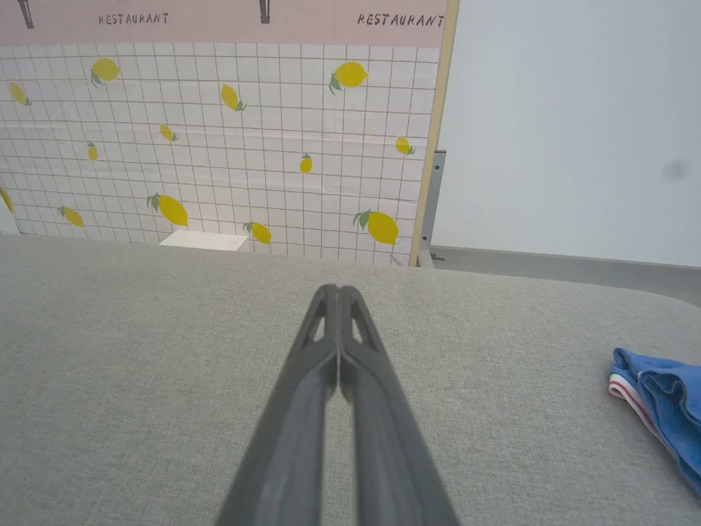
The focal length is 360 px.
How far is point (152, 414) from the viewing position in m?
0.23

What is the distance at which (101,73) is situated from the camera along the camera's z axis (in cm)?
74.7

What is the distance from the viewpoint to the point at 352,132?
0.77 meters

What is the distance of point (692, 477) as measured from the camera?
0.21m

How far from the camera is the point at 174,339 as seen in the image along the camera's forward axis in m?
0.29

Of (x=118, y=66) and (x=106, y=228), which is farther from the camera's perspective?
(x=106, y=228)

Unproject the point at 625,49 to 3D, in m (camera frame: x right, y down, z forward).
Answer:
(0.588, -0.457, 0.780)

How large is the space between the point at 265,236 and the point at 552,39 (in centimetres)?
78.3

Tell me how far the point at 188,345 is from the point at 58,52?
87.6 cm

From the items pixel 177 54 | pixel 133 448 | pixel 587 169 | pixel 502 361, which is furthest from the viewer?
pixel 587 169

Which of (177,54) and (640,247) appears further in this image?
(640,247)

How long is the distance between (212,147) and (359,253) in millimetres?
432

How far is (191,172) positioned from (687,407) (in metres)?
0.91

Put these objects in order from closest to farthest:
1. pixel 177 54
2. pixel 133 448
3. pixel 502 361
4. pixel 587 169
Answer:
1. pixel 133 448
2. pixel 502 361
3. pixel 177 54
4. pixel 587 169

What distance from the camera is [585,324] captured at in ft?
1.17

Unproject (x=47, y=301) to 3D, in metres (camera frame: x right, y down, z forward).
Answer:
(-0.292, 0.037, 0.319)

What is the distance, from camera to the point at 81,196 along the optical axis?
35.79 inches

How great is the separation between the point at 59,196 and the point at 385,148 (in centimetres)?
88.8

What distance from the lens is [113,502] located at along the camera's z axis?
177 millimetres

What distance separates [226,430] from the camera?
22.1cm

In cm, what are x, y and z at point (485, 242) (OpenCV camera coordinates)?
(37.5, -5.5, 103.2)

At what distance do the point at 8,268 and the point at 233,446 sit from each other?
14.44 inches

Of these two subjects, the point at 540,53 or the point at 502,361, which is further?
the point at 540,53
